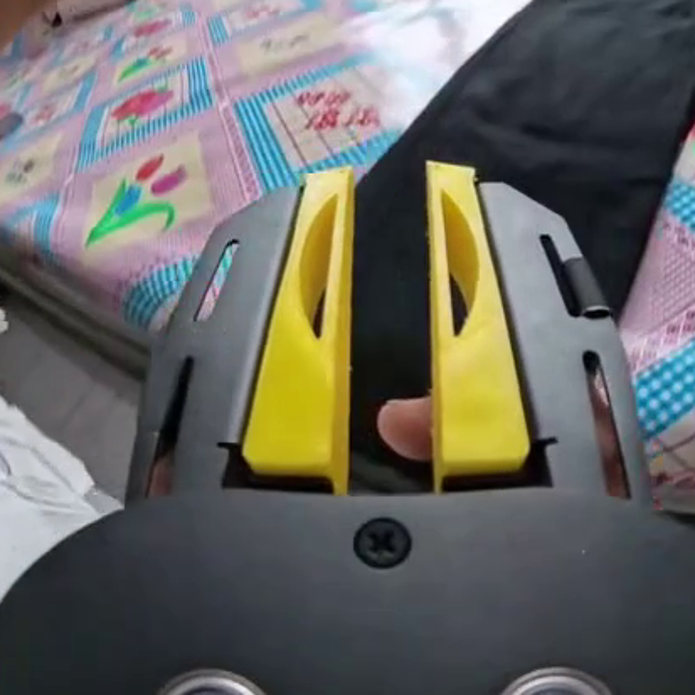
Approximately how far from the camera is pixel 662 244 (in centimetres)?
32.2

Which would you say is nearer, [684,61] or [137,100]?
[684,61]

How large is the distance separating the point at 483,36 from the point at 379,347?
0.509 metres

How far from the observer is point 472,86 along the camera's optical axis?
48.8 cm

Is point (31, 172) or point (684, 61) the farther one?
point (31, 172)

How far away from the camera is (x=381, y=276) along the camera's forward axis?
0.391 metres

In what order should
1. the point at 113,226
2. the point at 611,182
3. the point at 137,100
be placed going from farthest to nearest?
the point at 137,100 → the point at 113,226 → the point at 611,182

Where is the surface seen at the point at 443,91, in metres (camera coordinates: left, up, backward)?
(-0.113, 0.300, -0.499)

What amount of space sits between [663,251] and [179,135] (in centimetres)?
64.7

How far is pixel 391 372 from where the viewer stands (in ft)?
1.166

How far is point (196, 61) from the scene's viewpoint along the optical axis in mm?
807

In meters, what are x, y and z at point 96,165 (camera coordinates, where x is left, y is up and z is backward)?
(0.407, 0.259, -0.664)

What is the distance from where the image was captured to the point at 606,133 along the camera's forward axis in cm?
38.3

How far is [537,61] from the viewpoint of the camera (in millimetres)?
478

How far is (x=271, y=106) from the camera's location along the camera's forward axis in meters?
0.603

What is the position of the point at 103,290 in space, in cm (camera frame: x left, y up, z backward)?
(28.6, 5.1, -52.4)

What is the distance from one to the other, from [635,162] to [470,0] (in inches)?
20.28

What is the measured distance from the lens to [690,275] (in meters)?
0.302

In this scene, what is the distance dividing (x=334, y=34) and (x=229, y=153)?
0.348 metres

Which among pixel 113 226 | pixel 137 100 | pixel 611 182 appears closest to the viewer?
pixel 611 182

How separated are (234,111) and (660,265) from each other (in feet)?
1.939

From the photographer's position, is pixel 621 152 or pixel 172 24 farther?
pixel 172 24

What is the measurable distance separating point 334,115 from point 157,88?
469 mm
